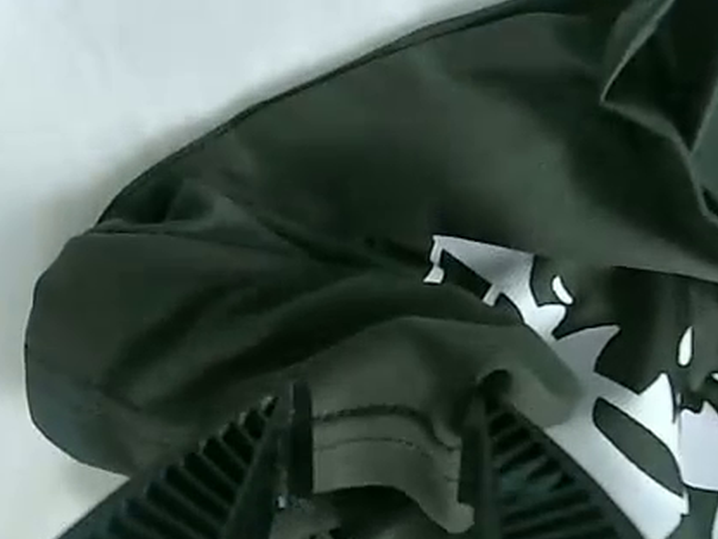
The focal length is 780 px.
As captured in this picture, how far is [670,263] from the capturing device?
0.169m

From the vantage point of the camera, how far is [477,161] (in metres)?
0.173

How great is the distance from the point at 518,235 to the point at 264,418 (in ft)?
0.252

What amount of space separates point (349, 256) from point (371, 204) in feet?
0.044

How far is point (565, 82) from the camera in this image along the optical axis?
0.170 metres

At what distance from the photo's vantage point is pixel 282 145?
0.591 feet

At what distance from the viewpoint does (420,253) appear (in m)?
0.177

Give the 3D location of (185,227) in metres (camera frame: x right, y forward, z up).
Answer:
(-0.038, 0.170, 0.009)

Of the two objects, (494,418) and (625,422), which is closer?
(494,418)

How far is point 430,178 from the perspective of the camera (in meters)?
0.175

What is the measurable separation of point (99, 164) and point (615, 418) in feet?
0.437

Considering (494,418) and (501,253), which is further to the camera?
(501,253)

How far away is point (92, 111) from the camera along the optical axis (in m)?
0.188

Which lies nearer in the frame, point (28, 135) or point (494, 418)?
point (494, 418)

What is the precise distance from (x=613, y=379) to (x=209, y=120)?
0.112 meters

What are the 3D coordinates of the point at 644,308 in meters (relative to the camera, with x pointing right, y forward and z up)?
(0.063, 0.173, -0.009)

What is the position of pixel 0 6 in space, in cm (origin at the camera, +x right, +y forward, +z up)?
(-8.3, 18.3, 6.1)

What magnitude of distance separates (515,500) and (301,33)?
0.426 feet

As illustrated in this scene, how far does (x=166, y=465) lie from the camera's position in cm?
10.9

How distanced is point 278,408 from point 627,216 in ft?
0.292

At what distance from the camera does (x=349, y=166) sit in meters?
0.178
